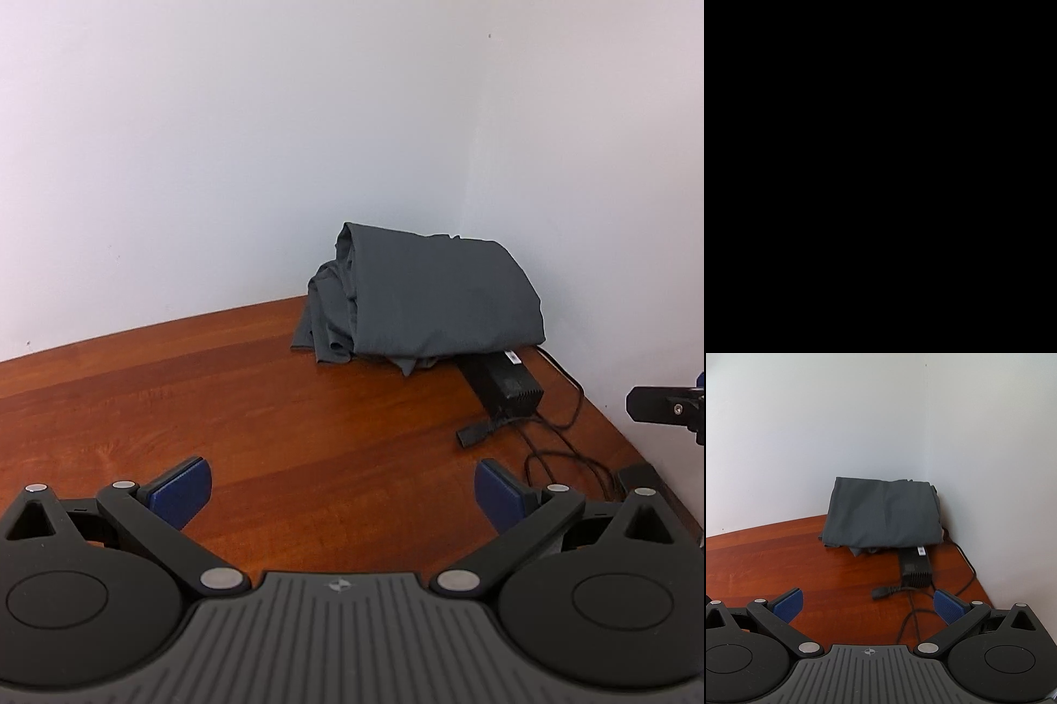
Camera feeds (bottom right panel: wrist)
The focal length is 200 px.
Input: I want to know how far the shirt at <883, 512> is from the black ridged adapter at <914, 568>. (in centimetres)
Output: 14 cm.
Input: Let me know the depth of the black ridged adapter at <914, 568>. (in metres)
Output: 0.39 m.
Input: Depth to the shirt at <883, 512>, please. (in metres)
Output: 0.45 m.
